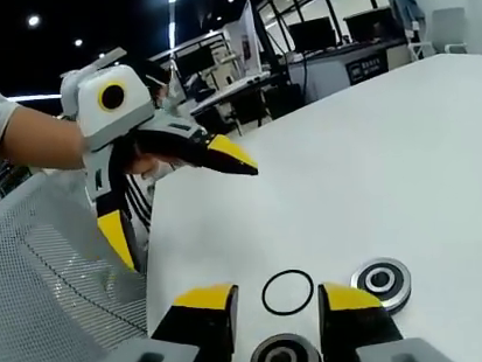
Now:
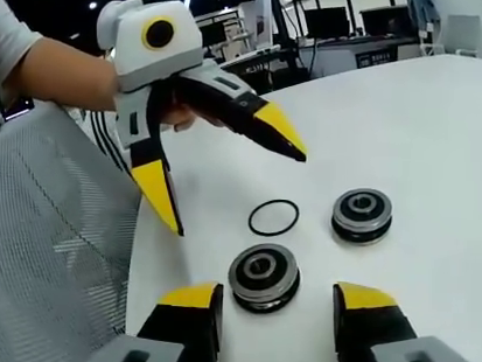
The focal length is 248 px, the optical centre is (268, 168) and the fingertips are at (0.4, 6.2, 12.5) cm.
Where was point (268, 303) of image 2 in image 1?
out of view
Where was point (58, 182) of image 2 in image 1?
[63, 254]
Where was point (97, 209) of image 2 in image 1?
[108, 275]
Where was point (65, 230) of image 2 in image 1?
[80, 302]
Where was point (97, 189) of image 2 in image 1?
[104, 252]
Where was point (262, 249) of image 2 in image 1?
[280, 340]
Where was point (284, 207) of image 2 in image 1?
[297, 278]
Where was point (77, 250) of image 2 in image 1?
[97, 321]
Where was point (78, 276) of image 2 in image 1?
[102, 344]
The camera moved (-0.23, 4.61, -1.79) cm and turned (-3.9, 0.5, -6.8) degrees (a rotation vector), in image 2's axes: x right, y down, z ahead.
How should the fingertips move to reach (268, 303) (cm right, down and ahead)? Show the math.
Same point in image 1: out of view, so can't triangulate
Depth ~ 12.4 cm
Right of the camera ~ 0.0 cm
Down from the camera ~ 7.5 cm
From the fingertips = (right, down, depth) - fingertips = (0.0, 7.5, 12.4) - (0.4, 6.2, 12.5) = (-0.4, 1.3, -0.1) cm
If I closed now, would that point be between the fingertips? maybe
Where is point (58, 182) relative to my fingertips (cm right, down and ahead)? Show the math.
Same point in image 1: (63, 254)
Lens distortion: too large to triangulate
Depth ~ 18.7 cm
Right of the camera ~ -21.6 cm
Down from the camera ~ 1.4 cm
From the fingertips = (right, down, depth) - fingertips = (-21.6, 1.4, 18.7) - (0.4, 6.2, 12.5) = (-22.0, -4.8, 6.2) cm
If I closed now, would that point be between the fingertips? no
